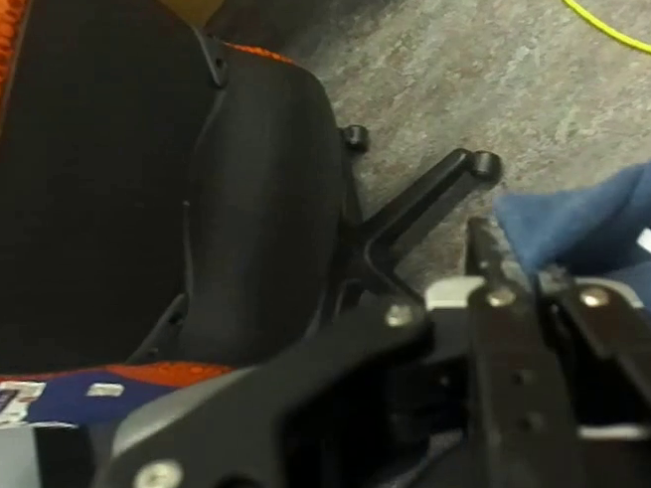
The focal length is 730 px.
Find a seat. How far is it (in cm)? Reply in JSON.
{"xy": [137, 237], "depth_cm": 76.8}
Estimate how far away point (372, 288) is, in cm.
119.7
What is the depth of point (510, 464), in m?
0.08
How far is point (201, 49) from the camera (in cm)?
88.5
